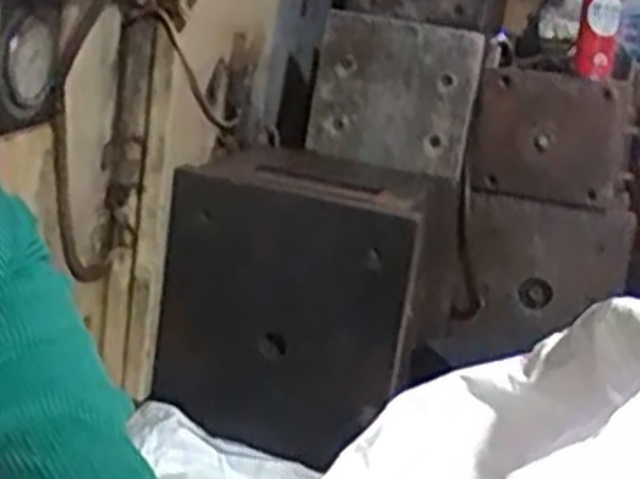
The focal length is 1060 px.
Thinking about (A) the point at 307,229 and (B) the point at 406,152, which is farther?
(B) the point at 406,152

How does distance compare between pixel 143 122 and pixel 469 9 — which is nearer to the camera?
pixel 143 122

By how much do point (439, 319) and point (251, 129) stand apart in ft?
1.445

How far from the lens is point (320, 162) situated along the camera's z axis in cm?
157.3

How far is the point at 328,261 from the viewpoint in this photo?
1467 millimetres

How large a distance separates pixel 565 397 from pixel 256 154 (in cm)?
77.8

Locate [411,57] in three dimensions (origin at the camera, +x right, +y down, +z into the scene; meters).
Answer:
(0.145, -0.289, 1.680)

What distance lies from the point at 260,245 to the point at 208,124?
0.667 ft

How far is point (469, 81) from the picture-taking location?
1.650 m

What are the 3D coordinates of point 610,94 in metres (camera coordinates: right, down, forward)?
(0.468, -0.234, 1.695)

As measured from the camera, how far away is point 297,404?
148.5 cm

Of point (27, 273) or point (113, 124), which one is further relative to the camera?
point (113, 124)

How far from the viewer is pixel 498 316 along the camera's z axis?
1.758 metres

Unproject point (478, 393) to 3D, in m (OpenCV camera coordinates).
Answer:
(0.132, 0.128, 0.883)

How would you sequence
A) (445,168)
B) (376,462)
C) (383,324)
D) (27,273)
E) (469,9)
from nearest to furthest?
(27,273)
(376,462)
(383,324)
(445,168)
(469,9)

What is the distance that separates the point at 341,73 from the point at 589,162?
42.7 centimetres

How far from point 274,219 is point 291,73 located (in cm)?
56.3

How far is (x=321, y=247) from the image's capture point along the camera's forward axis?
1470mm

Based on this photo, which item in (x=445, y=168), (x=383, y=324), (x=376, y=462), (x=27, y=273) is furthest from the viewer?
(x=445, y=168)

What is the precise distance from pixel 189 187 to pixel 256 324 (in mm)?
216

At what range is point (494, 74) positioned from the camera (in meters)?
1.806

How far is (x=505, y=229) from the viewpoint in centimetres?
178.5

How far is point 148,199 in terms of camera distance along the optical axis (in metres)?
1.485
